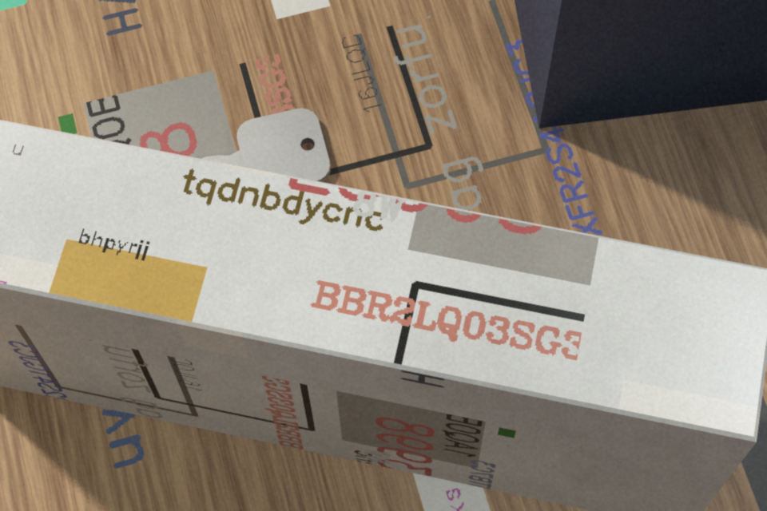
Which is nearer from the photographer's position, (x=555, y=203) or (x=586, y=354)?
(x=586, y=354)

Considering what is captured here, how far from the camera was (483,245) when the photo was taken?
33.1 cm

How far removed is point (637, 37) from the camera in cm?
39.4

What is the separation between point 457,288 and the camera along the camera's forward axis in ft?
1.073

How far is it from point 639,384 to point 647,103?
0.434ft

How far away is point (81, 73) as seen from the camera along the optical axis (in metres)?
0.443

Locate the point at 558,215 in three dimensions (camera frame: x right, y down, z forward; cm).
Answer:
(4.8, -1.1, 42.4)

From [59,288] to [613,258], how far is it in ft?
0.389

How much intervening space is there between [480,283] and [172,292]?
66 mm

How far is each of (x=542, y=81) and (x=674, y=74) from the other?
0.036 meters

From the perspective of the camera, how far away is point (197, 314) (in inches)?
12.81

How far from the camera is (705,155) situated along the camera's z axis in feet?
1.413

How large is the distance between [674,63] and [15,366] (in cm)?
18.9

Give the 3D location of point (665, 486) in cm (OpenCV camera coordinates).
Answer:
(6.6, 5.4, 35.7)

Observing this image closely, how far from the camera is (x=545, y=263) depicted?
1.080 ft

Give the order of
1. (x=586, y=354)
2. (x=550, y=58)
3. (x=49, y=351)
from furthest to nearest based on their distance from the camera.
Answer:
(x=550, y=58) > (x=49, y=351) > (x=586, y=354)

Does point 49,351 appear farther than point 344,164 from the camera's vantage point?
No

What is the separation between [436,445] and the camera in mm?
367

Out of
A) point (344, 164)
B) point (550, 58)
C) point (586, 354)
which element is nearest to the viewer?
point (586, 354)

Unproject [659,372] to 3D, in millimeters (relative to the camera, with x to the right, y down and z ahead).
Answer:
(57, 24, 319)

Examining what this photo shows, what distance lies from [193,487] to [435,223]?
109 millimetres

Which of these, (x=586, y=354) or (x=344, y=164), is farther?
(x=344, y=164)

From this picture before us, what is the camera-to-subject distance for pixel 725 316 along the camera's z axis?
324mm
